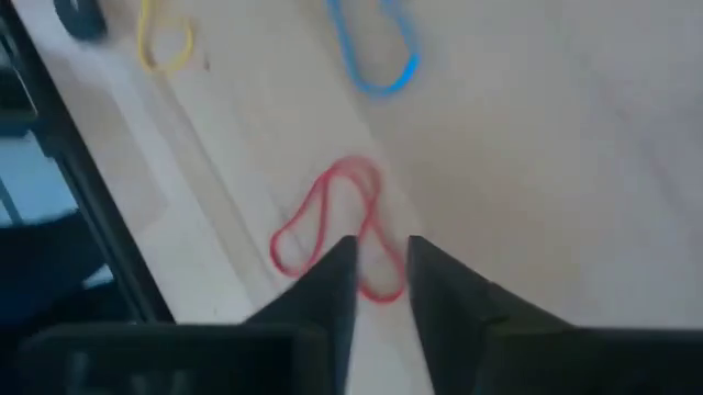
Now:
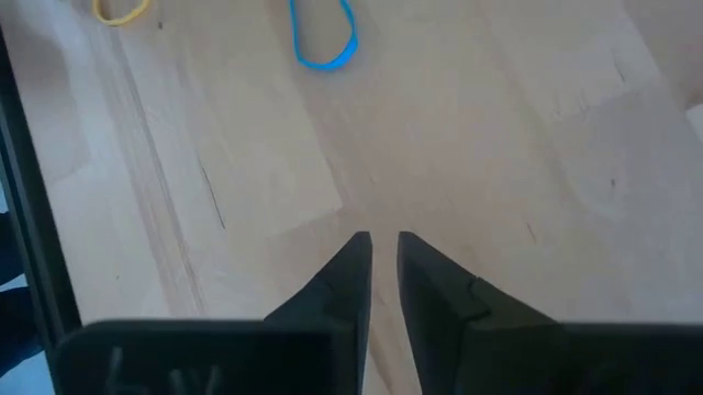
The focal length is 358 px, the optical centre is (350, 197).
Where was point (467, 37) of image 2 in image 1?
[538, 40]
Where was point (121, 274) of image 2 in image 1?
[216, 307]
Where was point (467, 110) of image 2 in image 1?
[546, 119]
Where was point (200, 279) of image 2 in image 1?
hidden
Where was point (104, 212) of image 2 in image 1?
[189, 252]
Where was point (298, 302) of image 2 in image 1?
on the gripper
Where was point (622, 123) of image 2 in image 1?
out of view
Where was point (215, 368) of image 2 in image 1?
on the gripper
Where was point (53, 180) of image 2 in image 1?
[135, 226]
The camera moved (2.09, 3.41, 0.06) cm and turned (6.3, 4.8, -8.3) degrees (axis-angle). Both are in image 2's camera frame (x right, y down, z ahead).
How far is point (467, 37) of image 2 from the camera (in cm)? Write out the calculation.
Match in image 1: (538, 40)
Lens distortion: small
Corrected for the turn = (538, 40) rotated by (-6.3, -4.8, 8.3) degrees = (512, 114)
Disparity in y = 114 - 37 = 77 px
Pixels from centre = 114 - 197 = -83 px
Depth = (focal length · move down - pixels from centre · move ahead) / disparity = (358 · 3.41 - (-83) · 0.06) / 77 = (1220.78 - (-4.98)) / 77 = 1225.76 / 77 = 15.9 cm
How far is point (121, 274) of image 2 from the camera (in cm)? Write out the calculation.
Match in image 1: (216, 307)
Lens distortion: small
Corrected for the turn = (216, 307) rotated by (-6.3, -4.8, 8.3) degrees = (156, 332)
Disparity in y = 332 - 274 = 58 px
Pixels from centre = 332 - 197 = 135 px
Depth = (focal length · move down - pixels from centre · move ahead) / disparity = (358 · 3.41 - 135 · 0.06) / 58 = (1220.78 - 8.1) / 58 = 1212.68 / 58 = 20.9 cm
